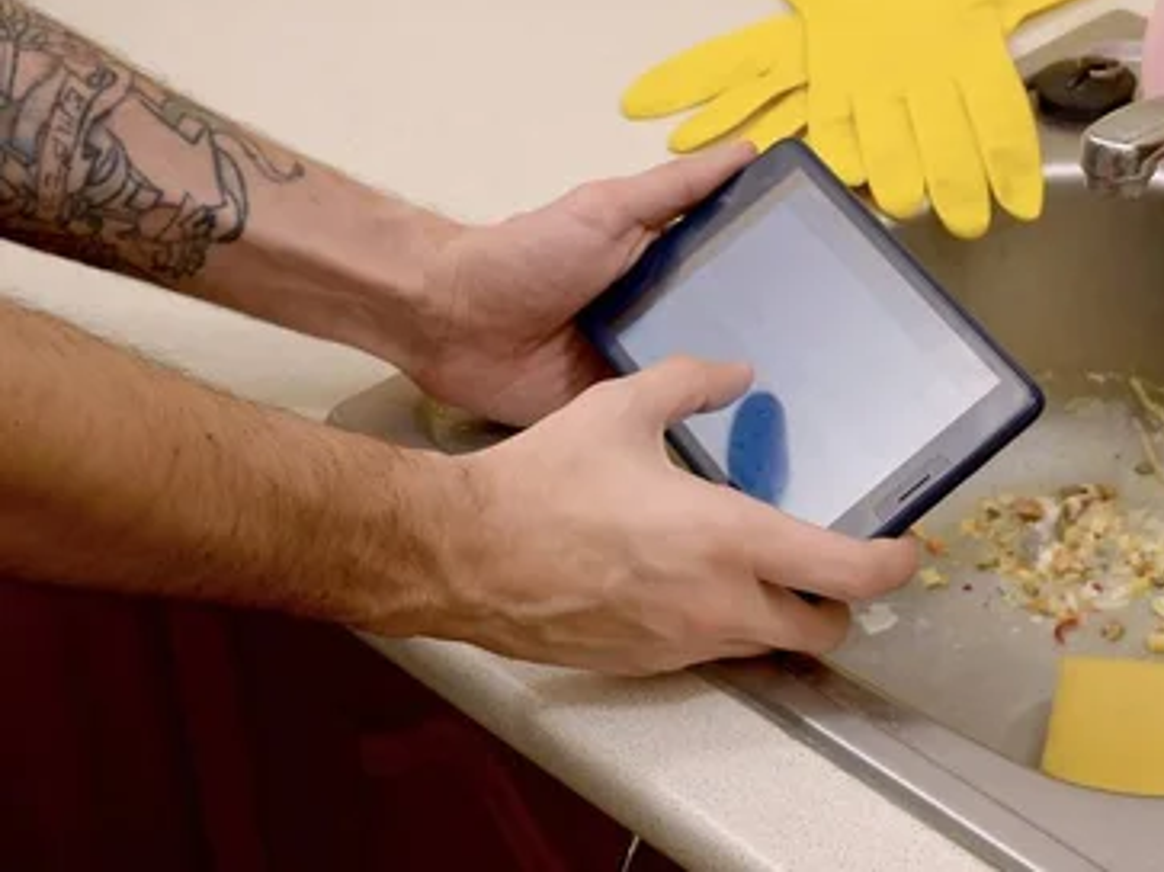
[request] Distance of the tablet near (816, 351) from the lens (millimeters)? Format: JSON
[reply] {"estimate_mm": 1685}
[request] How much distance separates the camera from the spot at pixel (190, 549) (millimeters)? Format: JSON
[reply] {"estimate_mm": 1494}
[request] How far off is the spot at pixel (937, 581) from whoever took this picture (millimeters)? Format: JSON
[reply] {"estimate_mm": 1787}
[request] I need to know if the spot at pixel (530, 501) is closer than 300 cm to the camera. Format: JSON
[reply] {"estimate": true}
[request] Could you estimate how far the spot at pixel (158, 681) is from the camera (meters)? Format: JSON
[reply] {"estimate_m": 1.795}
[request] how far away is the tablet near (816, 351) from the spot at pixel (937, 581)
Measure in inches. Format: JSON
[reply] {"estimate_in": 6.1}
